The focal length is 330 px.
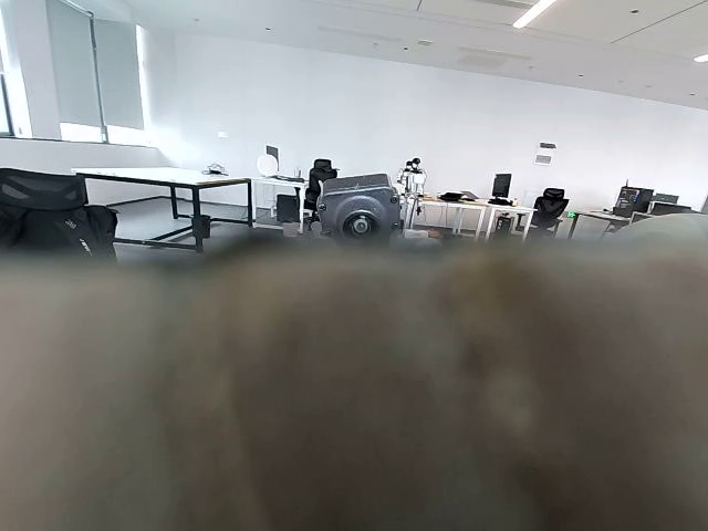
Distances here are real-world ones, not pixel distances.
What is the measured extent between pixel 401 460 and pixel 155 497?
0.141ft

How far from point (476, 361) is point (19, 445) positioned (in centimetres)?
8.6

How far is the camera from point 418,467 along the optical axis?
6.1 centimetres

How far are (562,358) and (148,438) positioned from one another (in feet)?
0.271

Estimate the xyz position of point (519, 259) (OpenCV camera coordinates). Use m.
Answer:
(0.038, -0.007, 0.081)

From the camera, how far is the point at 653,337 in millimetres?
70

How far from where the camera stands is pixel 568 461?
0.201 feet

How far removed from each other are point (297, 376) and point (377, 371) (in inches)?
0.66

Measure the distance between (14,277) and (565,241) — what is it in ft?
0.438

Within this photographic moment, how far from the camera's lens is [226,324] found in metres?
0.074

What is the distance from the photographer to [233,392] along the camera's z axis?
6.7 centimetres

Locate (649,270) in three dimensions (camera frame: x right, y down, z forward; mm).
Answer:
(67, -4, 78)

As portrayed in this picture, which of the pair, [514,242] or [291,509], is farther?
[514,242]

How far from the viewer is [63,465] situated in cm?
5.7

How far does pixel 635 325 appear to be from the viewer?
7.1 cm

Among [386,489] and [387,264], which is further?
[387,264]

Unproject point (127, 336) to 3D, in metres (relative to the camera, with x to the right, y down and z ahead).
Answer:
(-0.050, 0.011, 0.071)

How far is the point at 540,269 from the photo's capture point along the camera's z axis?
7.9 cm

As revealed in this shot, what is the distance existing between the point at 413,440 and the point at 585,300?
0.049 m

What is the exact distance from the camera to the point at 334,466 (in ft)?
0.201

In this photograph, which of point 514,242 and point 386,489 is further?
point 514,242
